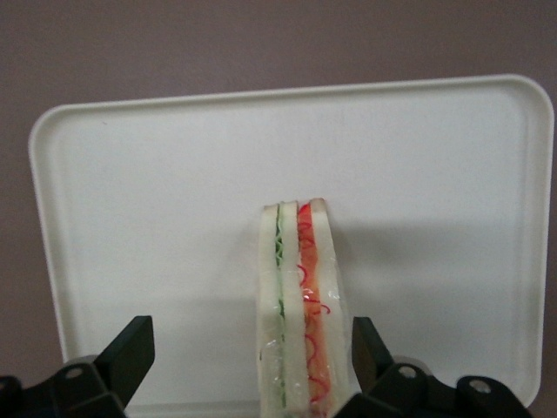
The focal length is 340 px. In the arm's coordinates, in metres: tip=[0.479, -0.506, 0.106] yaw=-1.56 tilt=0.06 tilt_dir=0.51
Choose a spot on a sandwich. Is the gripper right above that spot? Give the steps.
Sandwich: at (296, 305)
Going straight down, the gripper lands at: (263, 288)
Error right in the image ≈ 0.020 m
Error up in the image ≈ -0.006 m
Image right, in the arm's axes = (cos(yaw), sin(yaw)) = (cos(-1.56), sin(-1.56)) = (0.011, -1.000)
Image up, in the arm's axes = (-sin(yaw), cos(yaw)) = (1.000, 0.011)
Move = error right × image right + error up × image up = 0.020 × (0.011, -1.000) + (-0.006) × (1.000, 0.011) = (-0.006, -0.020) m
Goal = tip + move = (0.479, -0.506) + (-0.006, -0.020) = (0.473, -0.526) m
Length of the move = √((-0.006)² + (-0.020)²) = 0.021 m
Lined up (within 0.02 m)? 0.021 ≥ 0.02, so no
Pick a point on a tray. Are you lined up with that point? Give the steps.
Tray: at (157, 192)
Going straight down, the gripper lands at: (263, 288)
Error right in the image ≈ -0.084 m
Error up in the image ≈ 0.058 m
Image right, in the arm's axes = (cos(yaw), sin(yaw)) = (cos(-1.56), sin(-1.56)) = (0.011, -1.000)
Image up, in the arm's axes = (-sin(yaw), cos(yaw)) = (1.000, 0.011)
Move = error right × image right + error up × image up = -0.084 × (0.011, -1.000) + 0.058 × (1.000, 0.011) = (0.057, 0.085) m
Goal = tip + move = (0.479, -0.506) + (0.057, 0.085) = (0.536, -0.421) m
Length of the move = √(0.057² + 0.085²) = 0.102 m
Lined up (within 0.02 m)? 0.102 ≥ 0.02, so no
